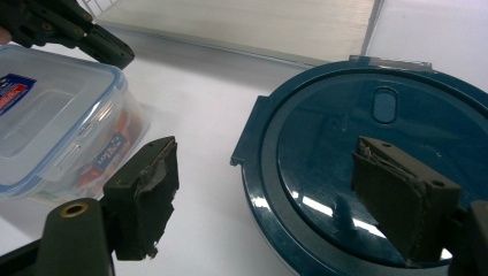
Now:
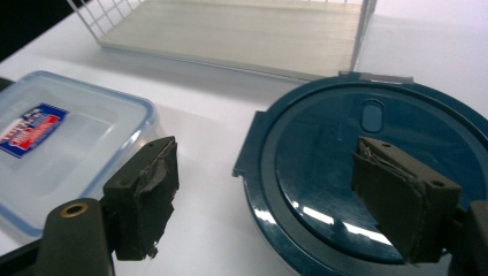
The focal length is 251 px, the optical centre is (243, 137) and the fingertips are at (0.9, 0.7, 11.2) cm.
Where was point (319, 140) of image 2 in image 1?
[324, 130]
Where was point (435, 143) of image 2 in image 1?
[453, 136]
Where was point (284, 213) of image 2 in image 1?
[285, 207]
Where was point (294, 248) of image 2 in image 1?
[293, 246]
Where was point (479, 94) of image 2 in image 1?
out of view
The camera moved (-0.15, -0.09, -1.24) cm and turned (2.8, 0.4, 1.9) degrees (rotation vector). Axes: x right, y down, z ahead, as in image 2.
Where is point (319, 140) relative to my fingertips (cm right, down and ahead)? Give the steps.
In image 1: (324, 130)
Lens distortion: small
Without the rotation = (324, 130) rotated by (-2.8, -0.4, -1.9) degrees = (322, 140)
Shift in x = 322 − 319 = 3 px, too small to triangulate
Depth ≈ 15.9 cm
Right of the camera = (x − centre x) × depth / focal length = (319 − 243) × 15.9 / 251 = 4.8 cm
Down from the camera = (y − centre y) × depth / focal length = (140 − 137) × 15.9 / 251 = 0.2 cm
Offset = (right, down, depth) − fingertips = (4.8, 0.2, 15.9) − (0.9, 0.7, 11.2) = (3.9, -0.5, 4.7) cm
Would the fingertips close on that exact spot? no
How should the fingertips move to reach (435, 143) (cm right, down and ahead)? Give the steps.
In image 1: (453, 136)
Lens distortion: small
Without the rotation = (453, 136) rotated by (-2.8, -0.4, -1.9) degrees = (450, 141)
Shift in x = 450 − 435 = 15 px
Pixels from centre = 450 − 243 = 207 px
Depth = (focal length × move right − pixels from centre × move ahead) / shift = (251 × (-0.15) − 207 × (-1.24)) / 15 = (-37.65 − (-256.68)) / 15 = 219.03 / 15 = 14.6 cm
Right of the camera = (x − centre x) × depth / focal length = (435 − 243) × 14.6 / 251 = 11.2 cm
Down from the camera = (y − centre y) × depth / focal length = (143 − 137) × 14.6 / 251 = 0.3 cm
Offset = (right, down, depth) − fingertips = (11.2, 0.3, 14.6) − (0.9, 0.7, 11.2) = (10.3, -0.4, 3.4) cm
Would the fingertips close on that exact spot? no
